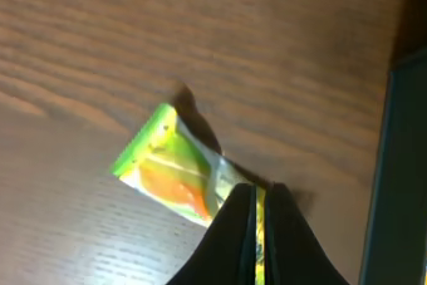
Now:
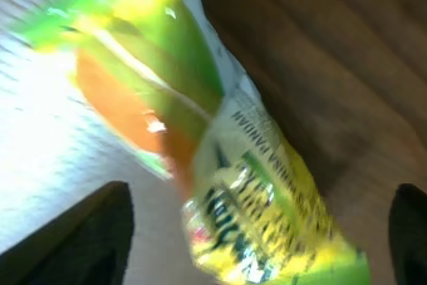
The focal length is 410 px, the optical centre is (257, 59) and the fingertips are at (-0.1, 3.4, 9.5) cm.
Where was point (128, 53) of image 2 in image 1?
[158, 156]
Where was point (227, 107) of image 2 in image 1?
[215, 173]
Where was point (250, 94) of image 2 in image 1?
[225, 164]
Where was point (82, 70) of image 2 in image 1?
[143, 177]
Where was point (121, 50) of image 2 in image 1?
[158, 159]
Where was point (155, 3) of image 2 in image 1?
[166, 134]
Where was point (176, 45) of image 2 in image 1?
[177, 147]
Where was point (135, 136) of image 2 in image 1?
[175, 197]
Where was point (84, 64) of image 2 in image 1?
[144, 173]
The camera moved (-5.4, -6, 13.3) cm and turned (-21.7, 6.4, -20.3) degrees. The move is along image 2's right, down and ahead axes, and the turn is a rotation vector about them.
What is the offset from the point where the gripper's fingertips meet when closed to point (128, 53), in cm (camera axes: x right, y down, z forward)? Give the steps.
Match in image 1: (158, 156)
Lens distortion: small
Corrected for the turn = (158, 156) rotated by (21.7, -6.4, 20.3) degrees = (108, -48)
Shift in y = -48 - 53 = -101 px
Pixels from centre = -48 - 59 = -107 px
Depth = (focal length * move down - pixels from centre * move ahead) / shift = (410 * (-6) - (-107) * 13.3) / (-101) = (-2460 - (-1423.1)) / (-101) = -1036.9 / (-101) = 10.3 cm
Right of the camera = (x - centre x) * depth / focal length = (128 - 257) * 10.3 / 410 = -3.2 cm
Down from the camera = (y - centre y) * depth / focal length = (53 - 59) * 10.3 / 410 = -0.2 cm
From the fingertips = (right, down, depth) - fingertips = (-3.2, -0.2, 10.3) - (-0.1, 3.4, 9.5) = (-3.1, -3.6, 0.8) cm
Would closing now pinch that exact spot? no
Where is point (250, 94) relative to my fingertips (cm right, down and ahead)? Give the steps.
Match in image 1: (225, 164)
Lens distortion: small
Corrected for the turn = (225, 164) rotated by (21.7, -6.4, 20.3) degrees = (173, -16)
Shift in y = -16 - 94 = -110 px
Pixels from centre = -16 - 59 = -75 px
Depth = (focal length * move down - pixels from centre * move ahead) / shift = (410 * (-6) - (-75) * 13.3) / (-110) = (-2460 - (-997.5)) / (-110) = -1462.5 / (-110) = 13.3 cm
Right of the camera = (x - centre x) * depth / focal length = (250 - 257) * 13.3 / 410 = -0.2 cm
Down from the camera = (y - centre y) * depth / focal length = (94 - 59) * 13.3 / 410 = 1.1 cm
From the fingertips = (right, down, depth) - fingertips = (-0.2, 1.1, 13.3) - (-0.1, 3.4, 9.5) = (-0.1, -2.3, 3.8) cm
Would closing now pinch that exact spot? no
